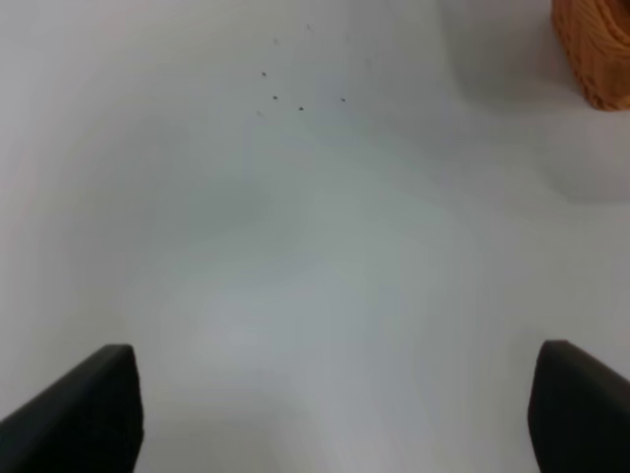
From where the fingers are now, what move reaches the basket weave? Give all three directions. (Unit: centimetres) A rough figure will do. Right: 17 cm / up: 5 cm / forward: 29 cm.
